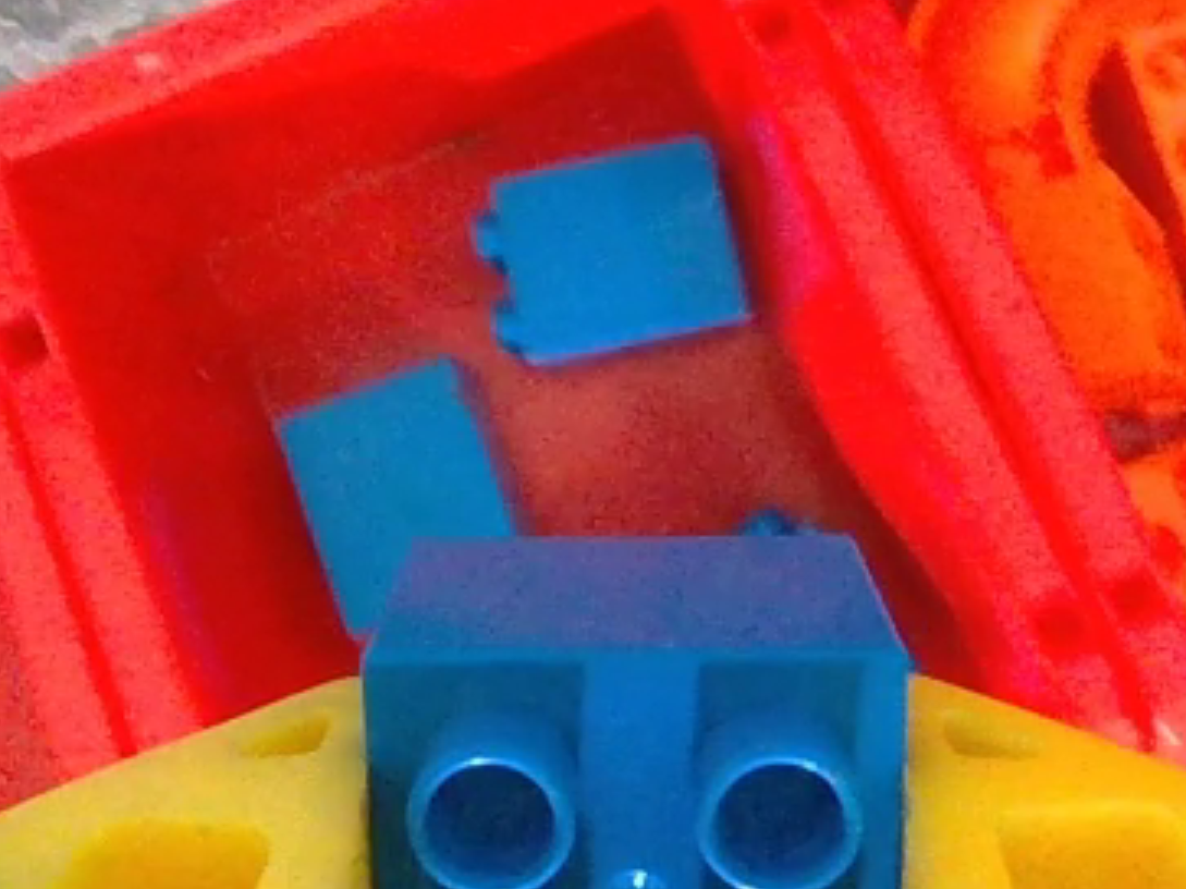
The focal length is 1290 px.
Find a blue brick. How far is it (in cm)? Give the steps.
Location: (635, 763)
Endpoints: (370, 795), (903, 795)
Span in the image = 903 - 370 = 533 px
Actual span ~ 3.1 cm
Depth = focal length * actual span / span in the image = 1290 * 3.1 / 533 = 7.5 cm
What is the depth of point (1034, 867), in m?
0.066
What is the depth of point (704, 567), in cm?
8.8
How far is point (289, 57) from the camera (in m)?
0.183
